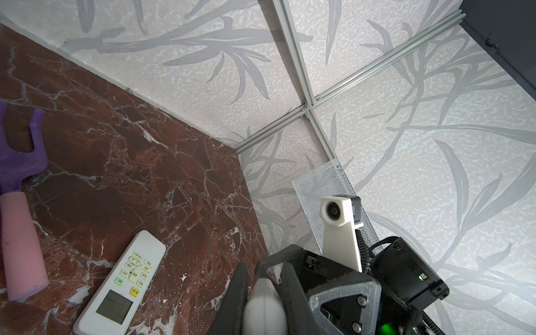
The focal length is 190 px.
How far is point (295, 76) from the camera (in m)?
0.647
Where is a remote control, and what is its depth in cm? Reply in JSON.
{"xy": [105, 318], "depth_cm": 22.5}
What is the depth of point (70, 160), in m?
0.277
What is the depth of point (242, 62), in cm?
53.0
